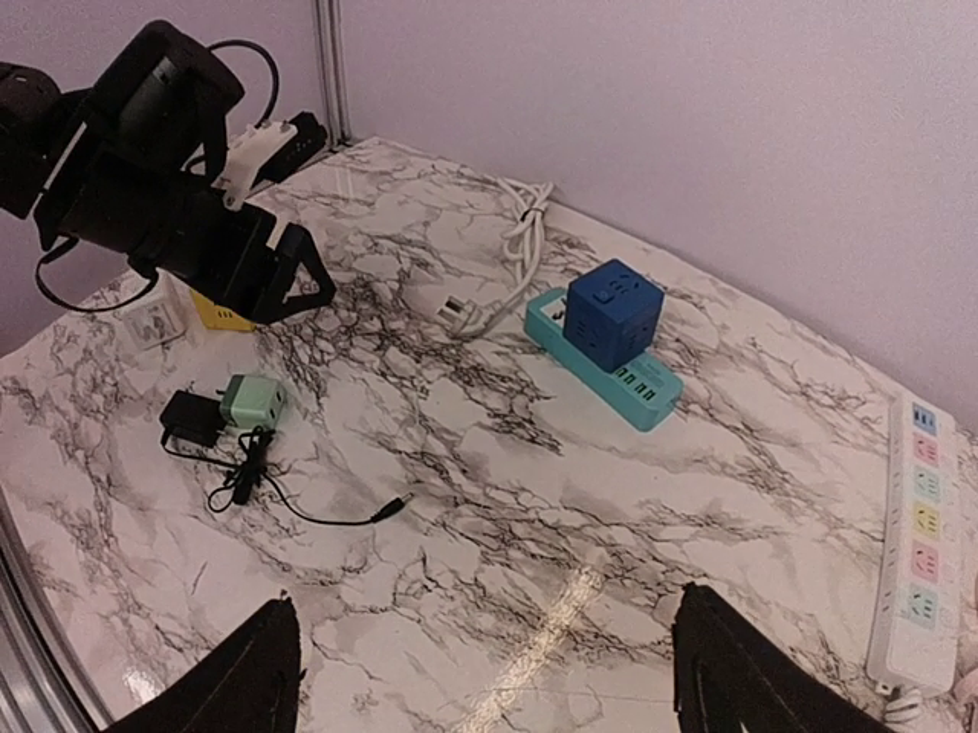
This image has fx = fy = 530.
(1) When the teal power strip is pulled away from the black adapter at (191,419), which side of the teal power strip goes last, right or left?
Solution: left
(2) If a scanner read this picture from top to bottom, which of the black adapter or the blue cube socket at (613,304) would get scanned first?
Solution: the blue cube socket
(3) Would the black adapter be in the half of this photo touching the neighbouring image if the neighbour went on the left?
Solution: yes
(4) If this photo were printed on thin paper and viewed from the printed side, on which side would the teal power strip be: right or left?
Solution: right
